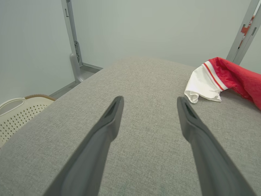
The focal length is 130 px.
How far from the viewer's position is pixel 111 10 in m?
0.758

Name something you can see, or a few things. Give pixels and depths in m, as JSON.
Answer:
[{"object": "garment", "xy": [260, 92], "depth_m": 0.229}, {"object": "basket", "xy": [13, 114], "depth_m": 0.575}]

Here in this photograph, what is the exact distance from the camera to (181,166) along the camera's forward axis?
178mm

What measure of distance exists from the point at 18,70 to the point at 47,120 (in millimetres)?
446

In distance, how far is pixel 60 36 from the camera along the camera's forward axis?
2.177 feet

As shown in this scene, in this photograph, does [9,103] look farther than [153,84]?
Yes

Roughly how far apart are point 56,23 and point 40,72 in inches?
9.27

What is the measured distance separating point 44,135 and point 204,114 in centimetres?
28.4

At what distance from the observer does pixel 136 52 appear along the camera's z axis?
0.832 metres

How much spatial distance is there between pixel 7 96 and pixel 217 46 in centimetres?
95.0

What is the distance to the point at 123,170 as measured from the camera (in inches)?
7.12

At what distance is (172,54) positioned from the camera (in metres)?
0.738

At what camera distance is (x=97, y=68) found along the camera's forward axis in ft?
3.450

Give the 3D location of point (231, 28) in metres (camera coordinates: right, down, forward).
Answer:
(0.469, -0.322, 0.547)

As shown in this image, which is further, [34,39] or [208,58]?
[208,58]

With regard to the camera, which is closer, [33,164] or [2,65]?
[33,164]

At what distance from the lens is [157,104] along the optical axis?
0.269 metres

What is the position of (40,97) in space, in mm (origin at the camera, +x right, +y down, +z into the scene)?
(-396, -2, 624)
